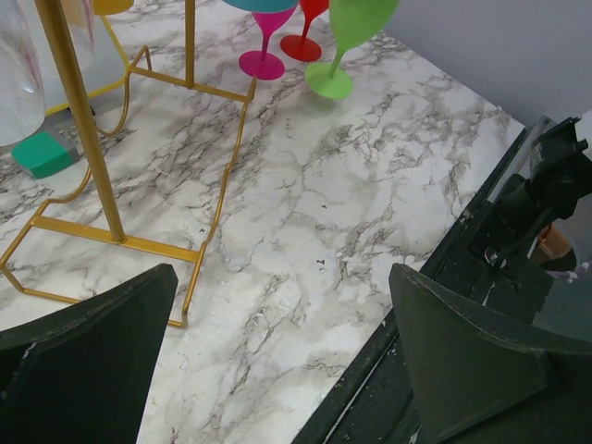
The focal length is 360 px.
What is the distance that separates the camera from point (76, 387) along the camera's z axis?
0.083 m

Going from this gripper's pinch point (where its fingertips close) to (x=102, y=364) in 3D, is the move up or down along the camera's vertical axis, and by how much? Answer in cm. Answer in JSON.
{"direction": "down", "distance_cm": 1.7}

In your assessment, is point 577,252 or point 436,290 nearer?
point 436,290

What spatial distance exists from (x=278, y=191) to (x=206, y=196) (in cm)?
8.9

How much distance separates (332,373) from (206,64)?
0.477 meters

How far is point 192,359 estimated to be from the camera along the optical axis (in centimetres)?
33.0

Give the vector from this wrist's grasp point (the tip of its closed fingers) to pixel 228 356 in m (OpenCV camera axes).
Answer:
(-0.060, 0.103, 0.189)

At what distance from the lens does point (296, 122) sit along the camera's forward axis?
1.746 ft

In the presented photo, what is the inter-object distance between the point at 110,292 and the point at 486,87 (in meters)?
0.808

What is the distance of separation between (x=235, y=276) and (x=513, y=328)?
325 mm

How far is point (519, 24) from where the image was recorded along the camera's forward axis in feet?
2.072

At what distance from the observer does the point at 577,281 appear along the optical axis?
0.488 m

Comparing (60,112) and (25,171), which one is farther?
(60,112)

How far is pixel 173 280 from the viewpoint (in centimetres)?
15.0

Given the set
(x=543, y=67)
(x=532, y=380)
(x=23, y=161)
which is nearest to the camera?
(x=532, y=380)

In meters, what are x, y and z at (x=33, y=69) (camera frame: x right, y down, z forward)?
(-0.154, -0.091, 0.208)

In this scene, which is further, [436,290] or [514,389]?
[436,290]

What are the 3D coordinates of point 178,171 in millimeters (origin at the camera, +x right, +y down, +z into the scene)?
(-146, -66, 436)

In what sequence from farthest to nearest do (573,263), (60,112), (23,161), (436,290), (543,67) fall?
(543,67)
(573,263)
(60,112)
(23,161)
(436,290)

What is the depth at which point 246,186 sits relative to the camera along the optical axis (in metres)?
0.449

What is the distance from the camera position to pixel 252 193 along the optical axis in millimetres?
445

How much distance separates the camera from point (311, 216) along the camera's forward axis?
0.446 metres

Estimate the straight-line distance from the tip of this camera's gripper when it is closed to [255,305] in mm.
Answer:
233

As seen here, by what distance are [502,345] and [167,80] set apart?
48.0 centimetres

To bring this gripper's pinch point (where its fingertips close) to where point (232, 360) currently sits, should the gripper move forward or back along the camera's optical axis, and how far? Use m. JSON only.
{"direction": "forward", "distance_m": 0.188}

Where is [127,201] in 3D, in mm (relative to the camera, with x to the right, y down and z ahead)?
(-191, -28, 400)

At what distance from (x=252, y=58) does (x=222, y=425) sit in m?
0.524
